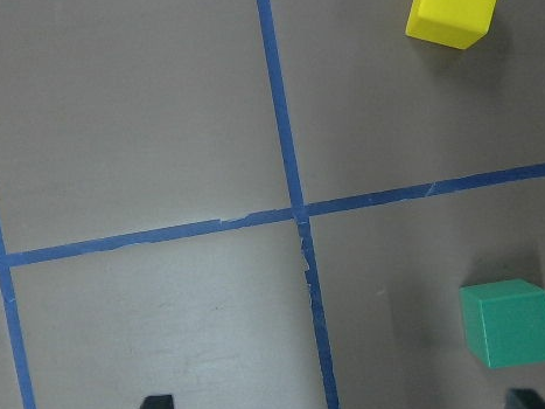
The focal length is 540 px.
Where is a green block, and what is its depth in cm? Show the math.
Location: (507, 316)
Edge pixels: (502, 282), (514, 364)
Size in pixels = √((514 − 502)² + (364 − 282)²) = 83 px
Actual size ≈ 5.9 cm
Depth = focal length × actual size / size in pixels = 540 × 5.9 / 83 = 38.4 cm
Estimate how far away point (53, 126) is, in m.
0.42
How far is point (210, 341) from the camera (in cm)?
42.5
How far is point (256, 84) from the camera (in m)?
0.41
